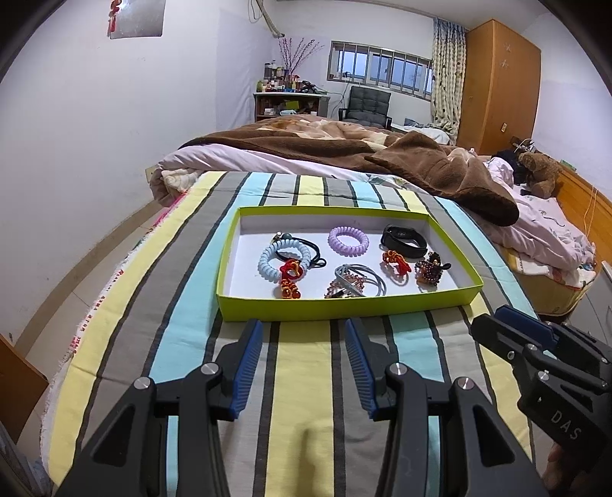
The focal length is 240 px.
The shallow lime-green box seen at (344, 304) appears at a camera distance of 189 mm.
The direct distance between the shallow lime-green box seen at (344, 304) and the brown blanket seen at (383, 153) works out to 702 mm.
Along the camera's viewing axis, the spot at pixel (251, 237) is 288 mm out.
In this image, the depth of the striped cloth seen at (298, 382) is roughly 161 mm.
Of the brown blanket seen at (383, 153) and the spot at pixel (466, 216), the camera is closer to the spot at pixel (466, 216).
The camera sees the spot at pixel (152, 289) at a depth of 210 mm.
